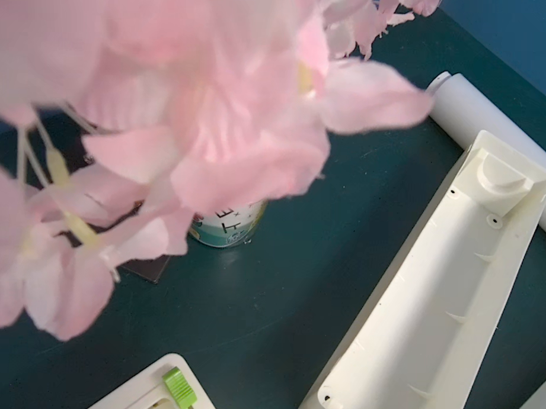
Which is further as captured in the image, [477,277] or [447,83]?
[447,83]

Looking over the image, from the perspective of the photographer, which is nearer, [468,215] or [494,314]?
[494,314]

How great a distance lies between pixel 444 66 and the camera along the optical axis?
0.582 meters

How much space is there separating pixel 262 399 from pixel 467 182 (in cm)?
31.1

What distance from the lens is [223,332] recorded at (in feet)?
1.035

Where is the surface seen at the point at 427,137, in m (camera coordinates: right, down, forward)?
(0.188, -0.074, 0.495)

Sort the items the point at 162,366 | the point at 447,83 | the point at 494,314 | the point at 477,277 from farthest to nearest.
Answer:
the point at 447,83 > the point at 477,277 > the point at 494,314 > the point at 162,366

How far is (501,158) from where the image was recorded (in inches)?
16.83

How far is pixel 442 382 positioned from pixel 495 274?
0.115 metres

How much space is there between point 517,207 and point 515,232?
0.038 meters

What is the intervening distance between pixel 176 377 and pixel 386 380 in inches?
7.35

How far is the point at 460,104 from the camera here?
19.04 inches

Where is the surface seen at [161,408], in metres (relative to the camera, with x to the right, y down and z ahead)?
(-0.064, 0.110, 0.219)

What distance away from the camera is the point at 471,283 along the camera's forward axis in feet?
1.261

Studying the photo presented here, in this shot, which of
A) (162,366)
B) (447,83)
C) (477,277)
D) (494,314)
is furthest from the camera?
(447,83)

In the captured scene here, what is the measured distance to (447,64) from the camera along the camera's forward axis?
1.931 feet

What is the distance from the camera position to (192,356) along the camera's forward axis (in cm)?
30.0

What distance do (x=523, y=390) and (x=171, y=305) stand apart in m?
0.314

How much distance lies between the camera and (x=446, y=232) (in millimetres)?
415

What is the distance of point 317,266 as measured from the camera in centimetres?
36.7

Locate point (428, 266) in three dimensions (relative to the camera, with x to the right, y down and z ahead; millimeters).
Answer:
(152, 59, 388)

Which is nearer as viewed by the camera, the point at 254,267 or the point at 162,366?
the point at 162,366

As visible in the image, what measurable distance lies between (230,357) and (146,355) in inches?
2.51
